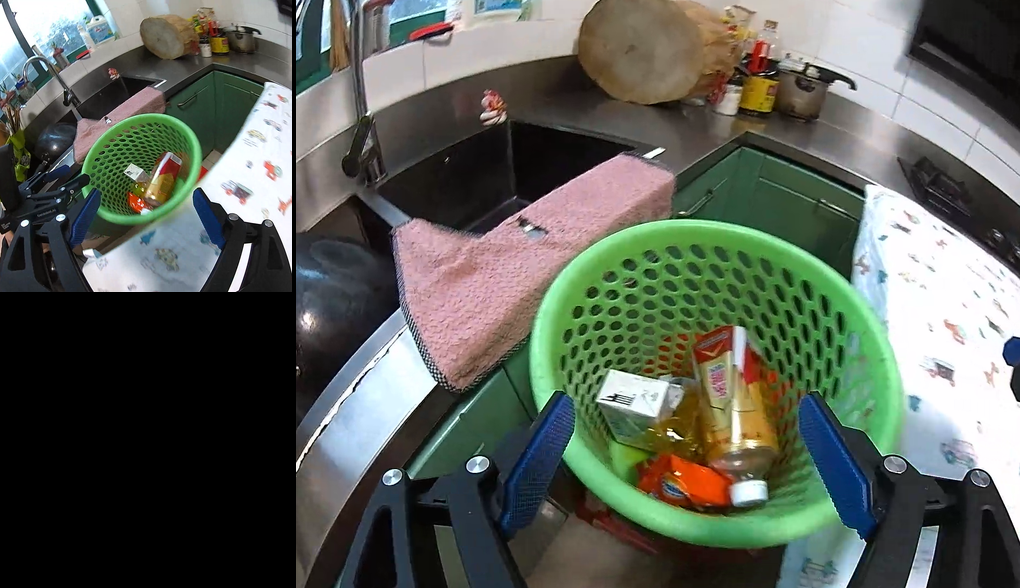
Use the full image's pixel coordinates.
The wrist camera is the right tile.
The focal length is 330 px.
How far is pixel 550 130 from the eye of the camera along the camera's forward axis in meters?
0.559

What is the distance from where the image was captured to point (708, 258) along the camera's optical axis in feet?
1.056

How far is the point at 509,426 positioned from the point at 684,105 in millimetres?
805

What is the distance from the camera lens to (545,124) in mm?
566

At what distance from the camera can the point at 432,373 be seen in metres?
0.195

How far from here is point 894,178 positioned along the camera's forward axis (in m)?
0.668

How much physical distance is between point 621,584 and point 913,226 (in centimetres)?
99.0

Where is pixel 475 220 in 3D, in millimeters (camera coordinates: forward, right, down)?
(617, -387, -157)

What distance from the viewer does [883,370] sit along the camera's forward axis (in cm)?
20.9

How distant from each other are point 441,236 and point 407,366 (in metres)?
0.158

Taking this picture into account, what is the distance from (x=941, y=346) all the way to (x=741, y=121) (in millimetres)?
680

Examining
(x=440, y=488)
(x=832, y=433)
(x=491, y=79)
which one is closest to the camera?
(x=440, y=488)

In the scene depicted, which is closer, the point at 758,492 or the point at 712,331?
the point at 758,492

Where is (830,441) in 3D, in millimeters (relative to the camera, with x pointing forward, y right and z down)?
(82, 50, 43)

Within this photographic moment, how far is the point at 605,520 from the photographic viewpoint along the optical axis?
2.012ft

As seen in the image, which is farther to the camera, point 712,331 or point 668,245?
point 712,331

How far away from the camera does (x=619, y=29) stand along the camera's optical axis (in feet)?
2.019
